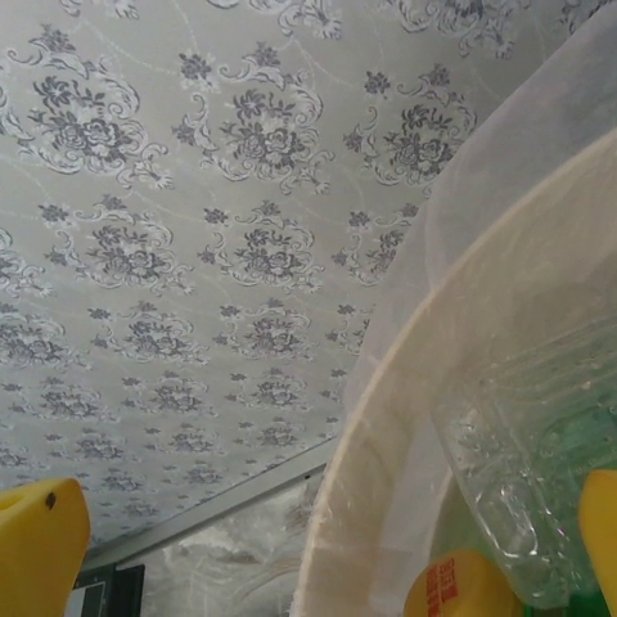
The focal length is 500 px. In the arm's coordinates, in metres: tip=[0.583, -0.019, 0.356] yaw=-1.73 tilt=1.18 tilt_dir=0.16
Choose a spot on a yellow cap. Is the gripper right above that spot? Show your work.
Yellow cap: at (468, 585)
Spot straight below the gripper: (498, 555)
Error right in the picture ~ -0.007 m
Error up in the picture ~ -0.007 m
Picture right, in the arm's axes = (cos(yaw), sin(yaw)) = (cos(-1.73), sin(-1.73)) = (-0.159, -0.987)
Picture up, in the arm's axes = (-sin(yaw), cos(yaw)) = (0.987, -0.159)
Move = error right * picture right + error up * picture up = -0.007 * (-0.159, -0.987) + (-0.007) * (0.987, -0.159) = (-0.006, 0.008) m
New position = tip + move = (0.583, -0.019) + (-0.006, 0.008) = (0.577, -0.011) m
Length of the move = sqrt((-0.006)**2 + 0.008**2) = 0.010 m
Lined up (within 0.02 m)? 0.010 < 0.02, so yes
